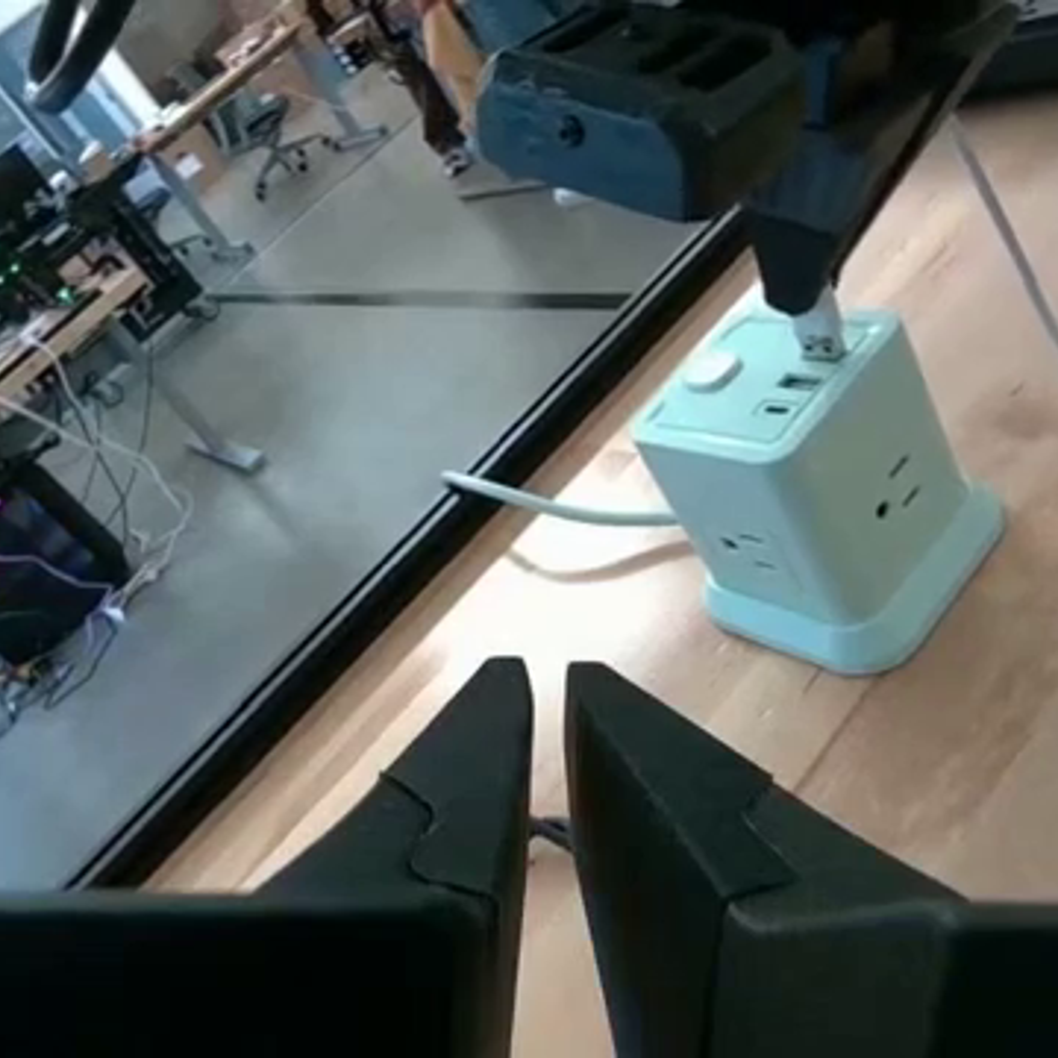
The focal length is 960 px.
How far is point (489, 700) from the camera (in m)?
0.09
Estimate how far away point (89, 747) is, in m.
2.49
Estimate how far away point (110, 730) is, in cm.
251.2
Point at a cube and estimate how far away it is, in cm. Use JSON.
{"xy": [824, 486], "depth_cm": 26.3}
